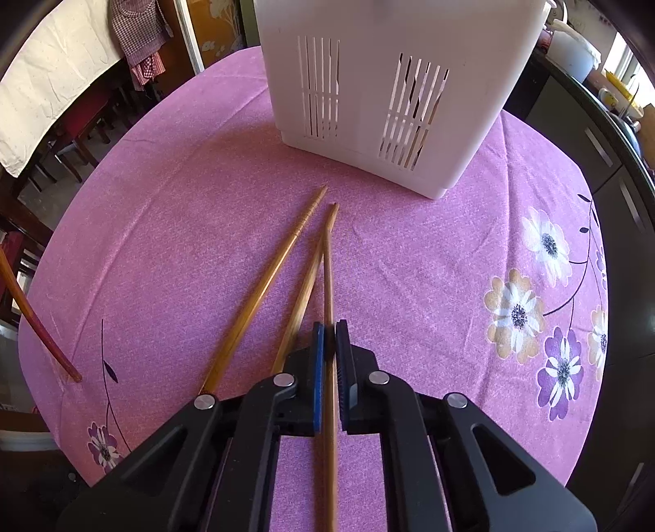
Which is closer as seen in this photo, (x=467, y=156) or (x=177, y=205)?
(x=467, y=156)

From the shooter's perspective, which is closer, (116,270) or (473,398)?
(473,398)

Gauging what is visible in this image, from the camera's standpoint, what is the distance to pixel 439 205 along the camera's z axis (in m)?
0.161

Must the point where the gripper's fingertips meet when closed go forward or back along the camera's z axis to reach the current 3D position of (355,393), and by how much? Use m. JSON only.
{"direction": "back", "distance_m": 0.053}

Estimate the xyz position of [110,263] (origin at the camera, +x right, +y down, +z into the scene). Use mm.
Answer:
(-167, -5, 143)

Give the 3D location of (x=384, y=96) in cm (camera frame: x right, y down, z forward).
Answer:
(3.0, -8.9, 10.4)

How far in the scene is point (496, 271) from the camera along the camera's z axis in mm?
142

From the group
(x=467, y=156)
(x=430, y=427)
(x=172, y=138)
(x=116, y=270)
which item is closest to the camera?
(x=430, y=427)

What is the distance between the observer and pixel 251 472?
44 mm

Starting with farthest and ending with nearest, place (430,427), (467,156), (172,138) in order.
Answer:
(172,138) → (467,156) → (430,427)

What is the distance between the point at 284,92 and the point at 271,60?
25mm

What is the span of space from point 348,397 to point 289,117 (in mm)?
165

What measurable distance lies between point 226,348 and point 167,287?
5.8 centimetres

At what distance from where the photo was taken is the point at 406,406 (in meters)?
0.064

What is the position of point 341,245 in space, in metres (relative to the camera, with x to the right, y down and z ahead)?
(0.010, -0.015, 0.148)

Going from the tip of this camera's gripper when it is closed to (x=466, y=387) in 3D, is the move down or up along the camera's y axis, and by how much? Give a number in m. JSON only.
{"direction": "down", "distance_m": 0.031}

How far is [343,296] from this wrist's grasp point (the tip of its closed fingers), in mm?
25

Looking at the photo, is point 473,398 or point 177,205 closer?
point 473,398

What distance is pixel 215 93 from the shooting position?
0.220 m

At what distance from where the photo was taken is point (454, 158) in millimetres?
119

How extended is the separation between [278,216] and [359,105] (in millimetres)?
84

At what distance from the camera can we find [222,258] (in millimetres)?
145

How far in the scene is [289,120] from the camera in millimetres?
150

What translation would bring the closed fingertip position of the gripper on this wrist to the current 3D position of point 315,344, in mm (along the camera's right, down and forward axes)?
(-6, -5, -24)

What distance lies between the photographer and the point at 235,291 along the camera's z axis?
13.8 centimetres

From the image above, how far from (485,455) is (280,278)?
12.8cm

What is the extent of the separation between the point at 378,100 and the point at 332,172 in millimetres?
67
